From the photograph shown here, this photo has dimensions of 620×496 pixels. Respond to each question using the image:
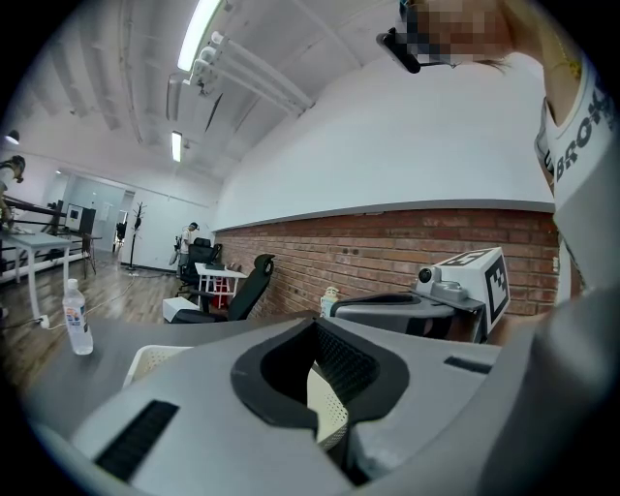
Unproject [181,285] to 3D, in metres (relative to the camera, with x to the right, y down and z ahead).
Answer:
(-2.837, 0.874, 2.566)

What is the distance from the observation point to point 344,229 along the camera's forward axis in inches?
37.01

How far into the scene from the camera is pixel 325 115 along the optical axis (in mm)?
1094

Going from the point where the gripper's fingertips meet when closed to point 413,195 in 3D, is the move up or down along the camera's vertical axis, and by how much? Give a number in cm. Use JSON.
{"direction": "up", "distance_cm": 27.8}

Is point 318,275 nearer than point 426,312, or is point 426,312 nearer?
point 426,312

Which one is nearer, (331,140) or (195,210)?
(331,140)

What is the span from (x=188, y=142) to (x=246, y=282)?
343.1 cm

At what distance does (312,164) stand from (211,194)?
4.392 meters

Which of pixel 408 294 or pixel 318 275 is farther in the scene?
pixel 318 275

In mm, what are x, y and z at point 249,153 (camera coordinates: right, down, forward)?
(-1270, -1929, 2639)

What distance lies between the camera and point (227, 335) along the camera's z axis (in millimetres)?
485

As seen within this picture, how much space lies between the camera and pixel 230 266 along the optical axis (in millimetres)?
1981

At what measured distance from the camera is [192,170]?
346.5cm

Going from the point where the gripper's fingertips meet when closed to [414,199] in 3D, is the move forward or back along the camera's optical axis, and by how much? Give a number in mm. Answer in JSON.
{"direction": "forward", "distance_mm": 440}

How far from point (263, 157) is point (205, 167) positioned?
9.776 feet

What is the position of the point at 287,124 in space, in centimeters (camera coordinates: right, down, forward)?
(-31.4, -165.1, 164.5)

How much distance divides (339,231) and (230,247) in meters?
2.399

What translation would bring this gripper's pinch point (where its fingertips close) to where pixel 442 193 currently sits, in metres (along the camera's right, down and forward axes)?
(0.537, -0.271, 0.356)

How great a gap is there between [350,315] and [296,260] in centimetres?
110.2

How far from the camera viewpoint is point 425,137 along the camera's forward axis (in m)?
0.517

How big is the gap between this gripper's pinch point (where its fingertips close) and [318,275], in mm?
929

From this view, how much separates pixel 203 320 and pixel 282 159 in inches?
64.16

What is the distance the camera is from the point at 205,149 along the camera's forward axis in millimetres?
2656

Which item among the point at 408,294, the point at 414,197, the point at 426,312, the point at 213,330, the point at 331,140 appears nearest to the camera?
the point at 426,312

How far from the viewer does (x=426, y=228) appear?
1.974 feet

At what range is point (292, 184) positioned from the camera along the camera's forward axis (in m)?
1.219

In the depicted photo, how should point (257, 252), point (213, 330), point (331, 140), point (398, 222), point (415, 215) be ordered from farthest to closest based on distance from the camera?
point (257, 252) → point (331, 140) → point (398, 222) → point (415, 215) → point (213, 330)
